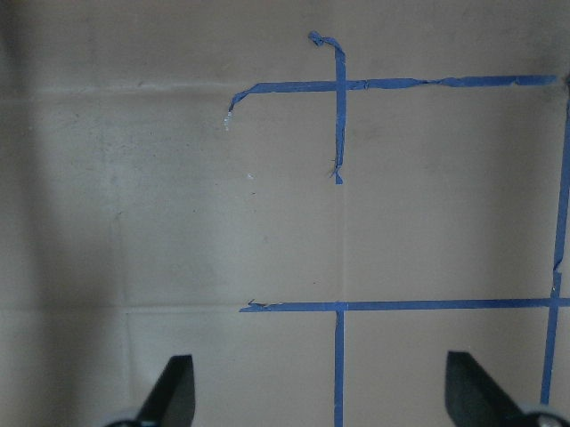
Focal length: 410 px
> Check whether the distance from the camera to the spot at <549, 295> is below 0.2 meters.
no
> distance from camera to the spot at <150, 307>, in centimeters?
47.4 centimeters
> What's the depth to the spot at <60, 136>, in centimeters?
44.3 centimeters
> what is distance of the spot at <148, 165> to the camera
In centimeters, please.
44.7 centimeters
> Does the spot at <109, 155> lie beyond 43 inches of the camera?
no
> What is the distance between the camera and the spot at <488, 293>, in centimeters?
46.4 centimeters
